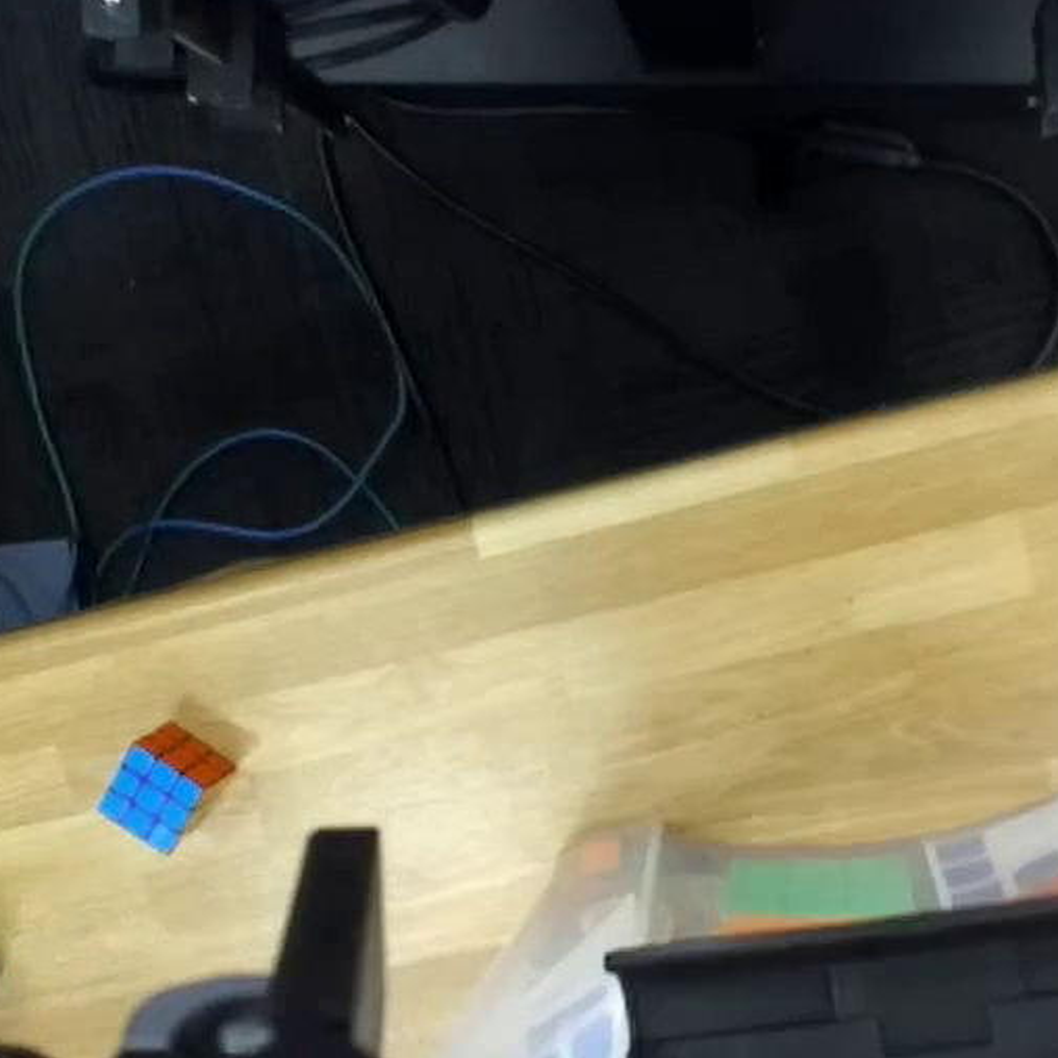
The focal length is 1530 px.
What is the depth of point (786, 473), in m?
0.480
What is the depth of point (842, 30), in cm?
104.5
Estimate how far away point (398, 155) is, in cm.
124.6
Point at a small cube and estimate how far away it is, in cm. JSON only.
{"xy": [171, 773], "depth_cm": 50.9}
